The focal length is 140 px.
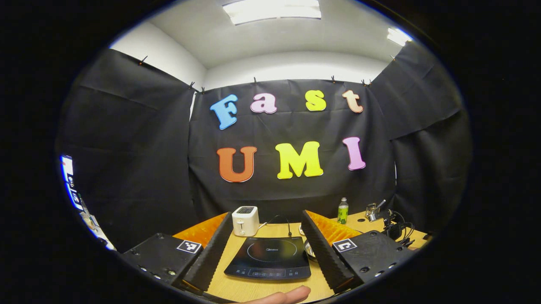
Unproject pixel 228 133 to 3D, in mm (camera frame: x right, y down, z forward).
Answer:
(-337, -168, 1063)

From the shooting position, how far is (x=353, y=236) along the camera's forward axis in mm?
74

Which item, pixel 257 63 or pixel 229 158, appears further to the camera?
pixel 257 63

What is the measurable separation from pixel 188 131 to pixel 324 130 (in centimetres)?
113.3

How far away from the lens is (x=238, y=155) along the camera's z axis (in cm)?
102.0

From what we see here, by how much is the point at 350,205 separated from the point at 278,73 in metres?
1.794

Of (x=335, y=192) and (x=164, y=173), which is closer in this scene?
(x=164, y=173)

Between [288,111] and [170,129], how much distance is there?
96.2 cm

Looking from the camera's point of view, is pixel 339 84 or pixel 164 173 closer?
pixel 164 173

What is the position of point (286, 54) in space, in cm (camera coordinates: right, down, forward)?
(24.4, -171.1, 158.7)

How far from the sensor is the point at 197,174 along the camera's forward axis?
3.118 feet

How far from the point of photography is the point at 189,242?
63 mm

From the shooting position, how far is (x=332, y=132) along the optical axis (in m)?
1.008

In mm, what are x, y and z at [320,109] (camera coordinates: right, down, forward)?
(435, -417, 1069)

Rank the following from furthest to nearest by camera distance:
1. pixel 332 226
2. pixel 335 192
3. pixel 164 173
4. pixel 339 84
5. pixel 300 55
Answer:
pixel 300 55, pixel 339 84, pixel 335 192, pixel 164 173, pixel 332 226

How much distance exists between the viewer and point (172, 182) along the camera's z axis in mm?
745

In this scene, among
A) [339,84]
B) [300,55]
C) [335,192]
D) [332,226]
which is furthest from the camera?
[300,55]

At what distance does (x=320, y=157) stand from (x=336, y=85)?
0.880 metres

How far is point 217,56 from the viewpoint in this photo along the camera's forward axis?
1567 mm

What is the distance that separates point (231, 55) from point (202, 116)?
4.992 feet

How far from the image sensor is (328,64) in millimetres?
1430

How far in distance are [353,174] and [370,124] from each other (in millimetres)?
548

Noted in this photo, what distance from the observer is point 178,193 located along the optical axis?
767 millimetres
